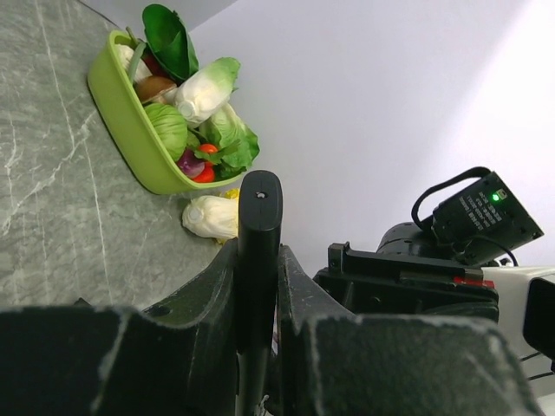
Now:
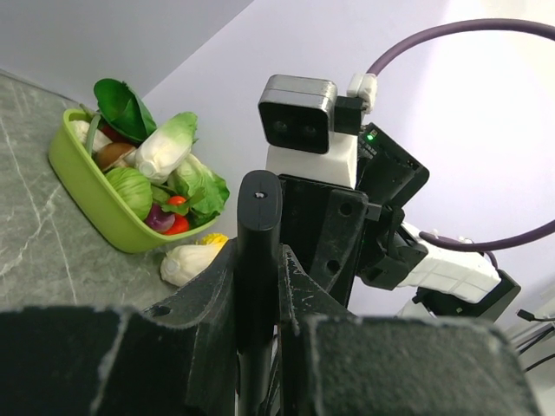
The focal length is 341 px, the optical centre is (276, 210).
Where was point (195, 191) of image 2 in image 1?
[230, 143]
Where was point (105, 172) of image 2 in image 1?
[144, 105]
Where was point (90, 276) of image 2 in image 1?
[116, 209]
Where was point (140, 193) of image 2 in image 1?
[176, 134]
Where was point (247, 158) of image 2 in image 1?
[283, 117]
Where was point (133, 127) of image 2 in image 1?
[176, 63]
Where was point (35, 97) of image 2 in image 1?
[79, 12]
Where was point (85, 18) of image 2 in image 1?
out of view
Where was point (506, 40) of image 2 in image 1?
out of view
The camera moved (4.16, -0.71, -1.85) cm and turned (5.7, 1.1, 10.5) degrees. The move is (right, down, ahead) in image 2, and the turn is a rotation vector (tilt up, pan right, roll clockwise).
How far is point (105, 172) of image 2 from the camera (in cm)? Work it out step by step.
In image 1: (144, 105)
Lens distortion: small
Corrected for the turn = (144, 105) rotated by (-5.7, -1.1, -10.5) degrees = (126, 166)
Shift in x = 126 − 105 = 21 px
Pixels from centre = 126 − 276 = -150 px
Depth = (focal length × move right − pixels from centre × move ahead) / shift = (341 × 4.16 − (-150) × (-1.85)) / 21 = (1418.56 − 277.5) / 21 = 1141.06 / 21 = 54.3 cm
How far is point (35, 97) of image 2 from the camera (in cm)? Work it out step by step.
In image 1: (79, 12)
Lens distortion: small
Corrected for the turn = (79, 12) rotated by (-5.7, -1.1, -10.5) degrees = (51, 90)
Shift in x = 51 − 35 = 16 px
Pixels from centre = 51 − 276 = -225 px
Depth = (focal length × move right − pixels from centre × move ahead) / shift = (341 × 4.16 − (-225) × (-1.85)) / 16 = (1418.56 − 416.25) / 16 = 1002.31 / 16 = 62.6 cm
